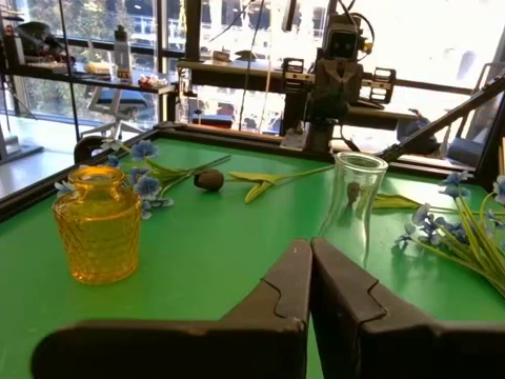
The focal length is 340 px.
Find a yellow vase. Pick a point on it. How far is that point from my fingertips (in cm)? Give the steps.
Where the fingertips would meet: at (311, 252), depth ≈ 11.0 cm
Yellow vase: at (98, 212), depth ≈ 29.1 cm
Forward = object depth - fingertip depth = 29.1 - 11.0 = 18.1 cm
Right of the fingertips ≈ -16.6 cm
Down from the fingertips ≈ -0.3 cm
Straight-line distance = sqrt(forward^2 + right^2 + down^2) = sqrt(18.1^2 + (-16.6)^2 + (-0.3)^2) = 24.6 cm
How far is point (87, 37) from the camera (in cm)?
322.3
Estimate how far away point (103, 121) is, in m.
3.302
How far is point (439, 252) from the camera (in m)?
0.428
